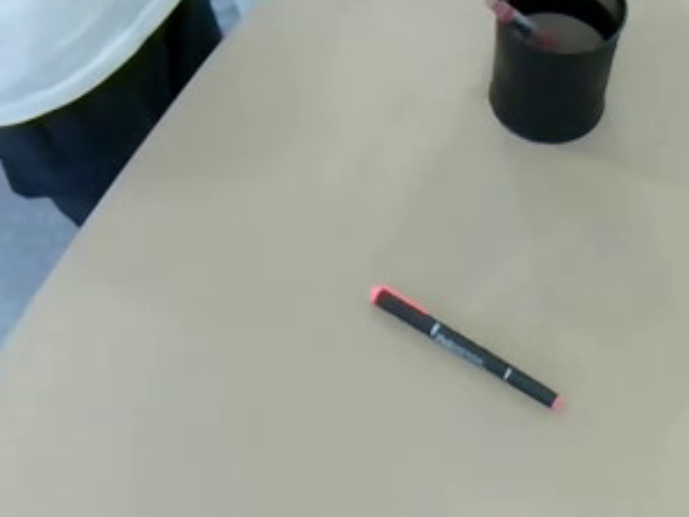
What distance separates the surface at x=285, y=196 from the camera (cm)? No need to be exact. About 58 centimeters
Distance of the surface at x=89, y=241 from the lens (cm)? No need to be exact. About 58 centimeters
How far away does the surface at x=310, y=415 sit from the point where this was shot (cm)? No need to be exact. About 51 centimeters
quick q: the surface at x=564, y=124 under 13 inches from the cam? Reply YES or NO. NO
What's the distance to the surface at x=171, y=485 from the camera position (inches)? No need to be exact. About 20 inches
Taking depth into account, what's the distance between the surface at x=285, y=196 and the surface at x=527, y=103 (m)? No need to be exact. About 0.17 meters
